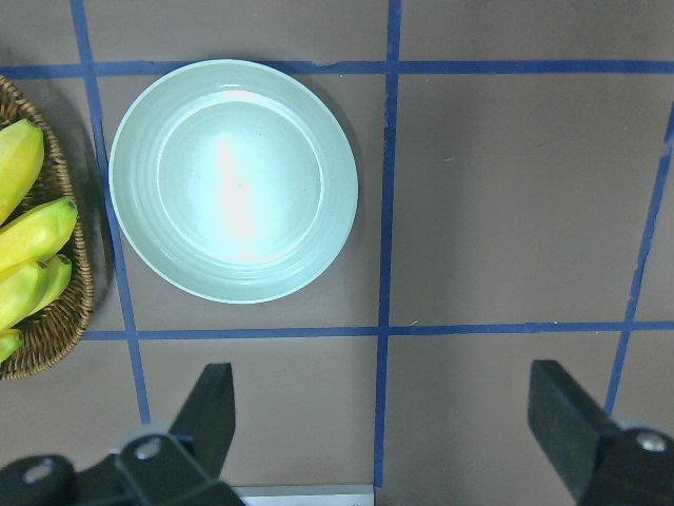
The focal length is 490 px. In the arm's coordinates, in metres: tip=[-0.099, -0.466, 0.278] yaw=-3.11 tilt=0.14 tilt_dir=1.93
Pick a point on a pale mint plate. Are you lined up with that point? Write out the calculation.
Pale mint plate: pixel (235, 179)
Going straight down, the gripper lands at: (351, 193)
Gap right in the image ≈ -0.097 m
Gap up in the image ≈ 0.012 m
Image right, in the arm's axes = (cos(yaw), sin(yaw)) = (cos(-3.11), sin(-3.11)) = (-1.000, -0.032)
Image up, in the arm's axes = (-sin(yaw), cos(yaw)) = (0.032, -1.000)
Move = gap right × image right + gap up × image up = -0.097 × (-1.000, -0.032) + 0.012 × (0.032, -1.000) = (0.097, -0.009) m
New position = tip + move = (-0.099, -0.466) + (0.097, -0.009) = (-0.002, -0.475) m
Length of the move = √(0.097² + (-0.009)²) = 0.097 m
Lined up (within 0.02 m)? 0.097 ≥ 0.02, so no
